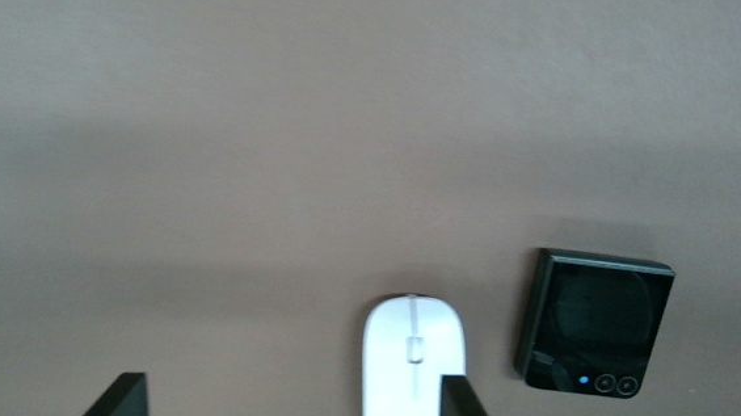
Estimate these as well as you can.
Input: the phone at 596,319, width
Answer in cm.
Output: 7.5 centimetres
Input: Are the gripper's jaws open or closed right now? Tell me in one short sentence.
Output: The gripper's jaws are open, with a wide gap between them.
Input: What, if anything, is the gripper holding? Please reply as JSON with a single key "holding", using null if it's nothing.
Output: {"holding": null}
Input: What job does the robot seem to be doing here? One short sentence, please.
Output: It may be about to pick up one of the items on the surface, but the photo doesn't make the task clear.
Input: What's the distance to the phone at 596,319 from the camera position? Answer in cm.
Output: 28.9 centimetres
